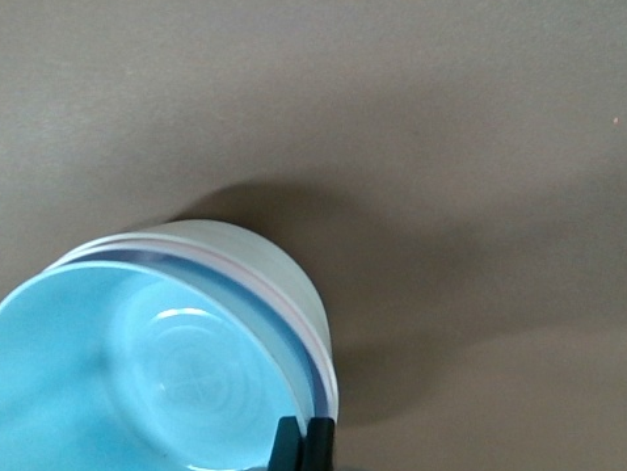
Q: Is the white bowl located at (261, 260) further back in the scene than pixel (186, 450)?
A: Nope
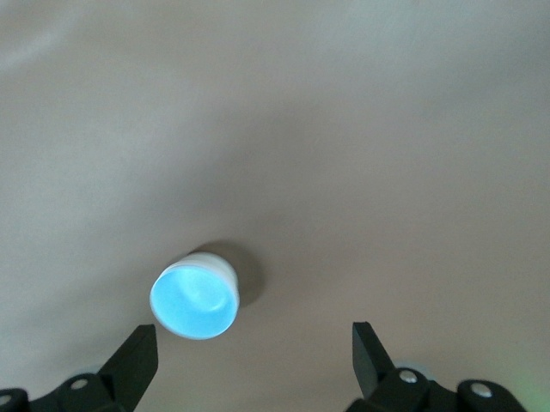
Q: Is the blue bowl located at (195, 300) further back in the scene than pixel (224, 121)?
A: Yep
